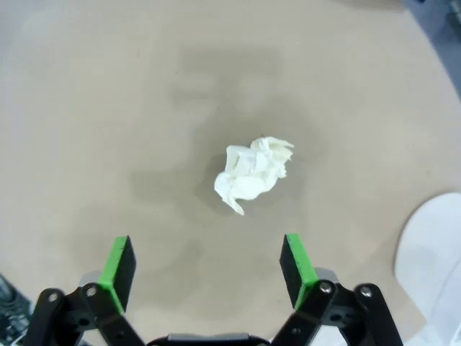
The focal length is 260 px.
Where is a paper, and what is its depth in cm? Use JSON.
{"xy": [253, 169], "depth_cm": 20.4}
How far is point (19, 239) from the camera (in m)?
0.25
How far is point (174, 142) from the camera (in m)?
0.22
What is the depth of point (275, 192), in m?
0.23
